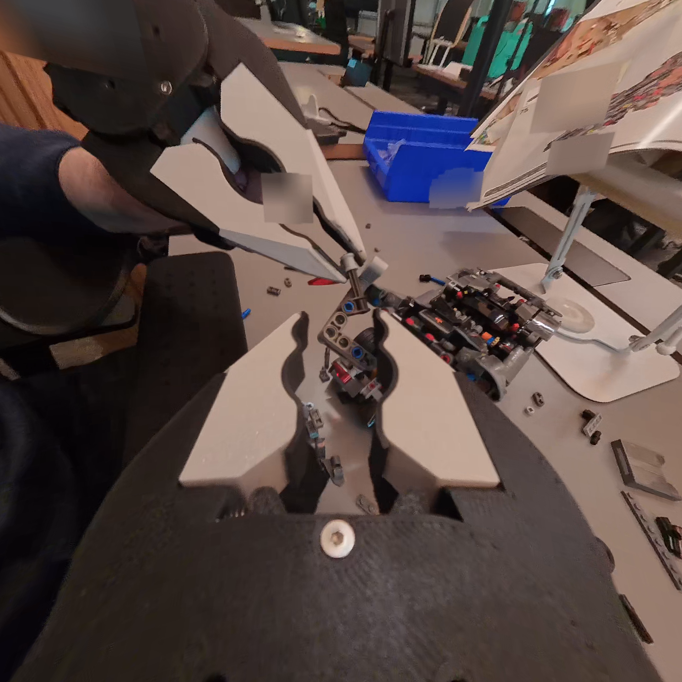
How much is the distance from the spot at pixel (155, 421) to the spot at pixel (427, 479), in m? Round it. 0.23 m
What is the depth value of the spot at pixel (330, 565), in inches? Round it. 2 in
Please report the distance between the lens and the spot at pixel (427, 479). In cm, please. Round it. 6 cm
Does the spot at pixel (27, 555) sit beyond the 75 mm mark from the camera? yes
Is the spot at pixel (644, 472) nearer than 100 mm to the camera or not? no
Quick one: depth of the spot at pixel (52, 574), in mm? 173 mm
